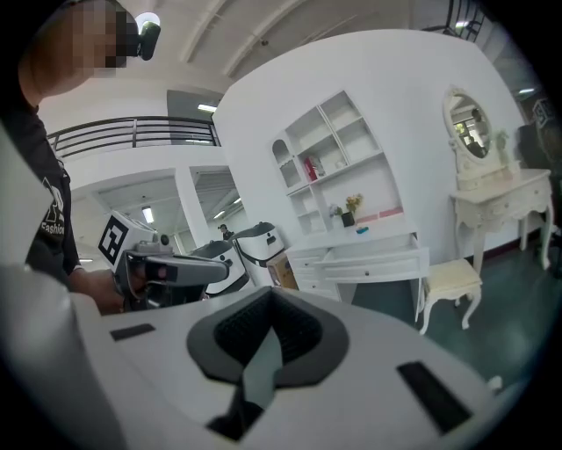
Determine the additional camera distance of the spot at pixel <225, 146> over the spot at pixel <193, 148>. 0.3 m
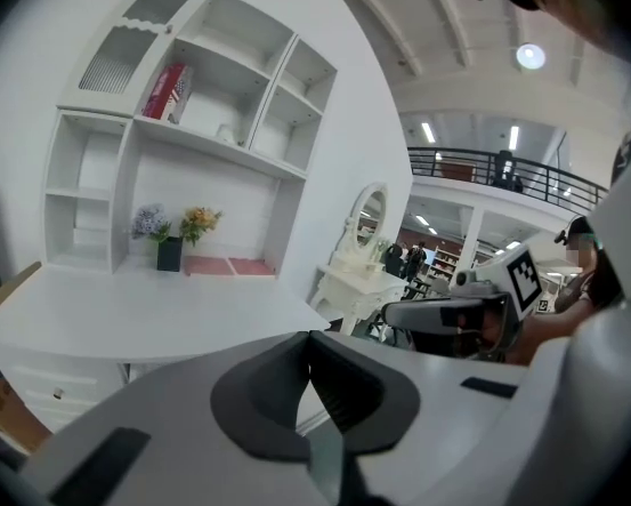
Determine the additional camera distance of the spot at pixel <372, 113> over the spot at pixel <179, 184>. 0.6 m
